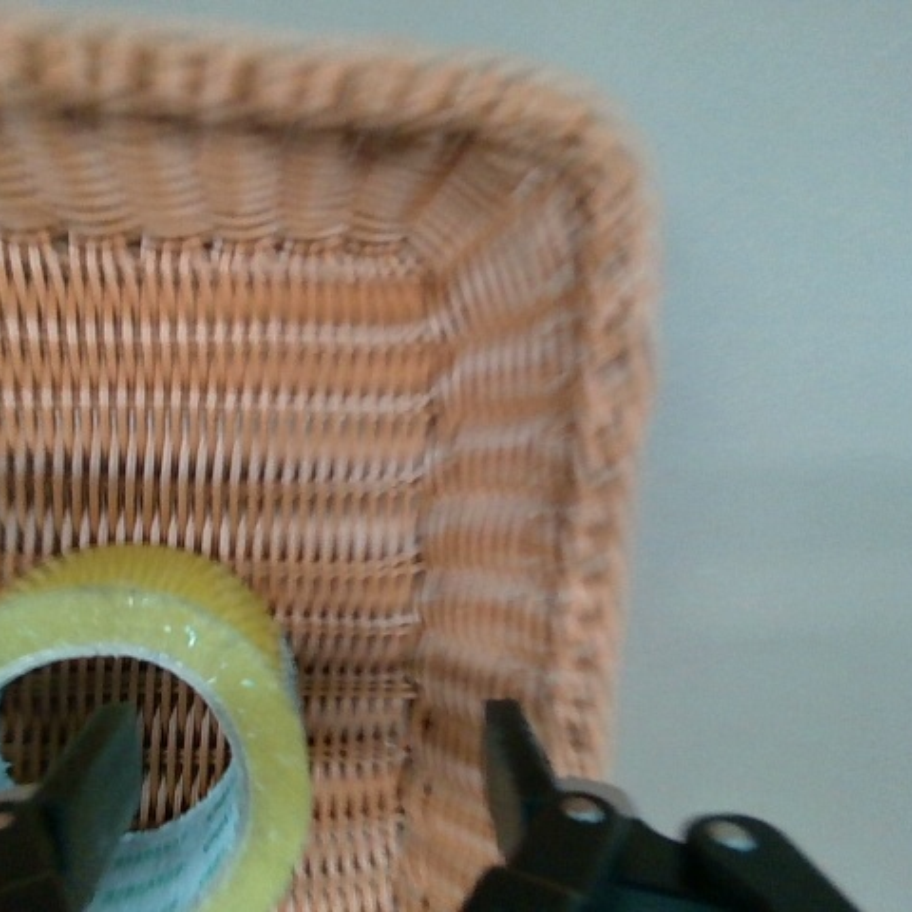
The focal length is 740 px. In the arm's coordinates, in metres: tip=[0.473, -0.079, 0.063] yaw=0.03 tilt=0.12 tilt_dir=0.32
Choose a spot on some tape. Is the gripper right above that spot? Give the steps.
Tape: pixel (156, 588)
Where the gripper would land: (307, 706)
Offset right in the picture ≈ -0.035 m
Offset up in the picture ≈ 0.029 m
Picture right, in the arm's axes = (cos(yaw), sin(yaw)) = (cos(0.03), sin(0.03)) = (1.000, 0.030)
Picture up, in the arm's axes = (-sin(yaw), cos(yaw)) = (-0.030, 1.000)
Move = offset right × picture right + offset up × picture up = -0.035 × (1.000, 0.030) + 0.029 × (-0.030, 1.000) = (-0.036, 0.028) m
New position = tip + move = (0.473, -0.079) + (-0.036, 0.028) = (0.437, -0.051) m
Length of the move = √((-0.036)² + 0.028²) = 0.046 m
Lined up (within 0.02 m)? 0.046 ≥ 0.02, so no
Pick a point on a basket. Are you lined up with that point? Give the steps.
Basket: pixel (221, 341)
Where the gripper would land: (307, 706)
Offset right in the picture ≈ -0.020 m
Offset up in the picture ≈ 0.091 m
Picture right, in the arm's axes = (cos(yaw), sin(yaw)) = (cos(0.03), sin(0.03)) = (1.000, 0.030)
Picture up, in the arm's axes = (-sin(yaw), cos(yaw)) = (-0.030, 1.000)
Move = offset right × picture right + offset up × picture up = -0.020 × (1.000, 0.030) + 0.091 × (-0.030, 1.000) = (-0.023, 0.090) m
New position = tip + move = (0.473, -0.079) + (-0.023, 0.090) = (0.450, 0.011) m
Length of the move = √((-0.023)² + 0.090²) = 0.093 m
Lined up (within 0.02 m)? 0.093 ≥ 0.02, so no
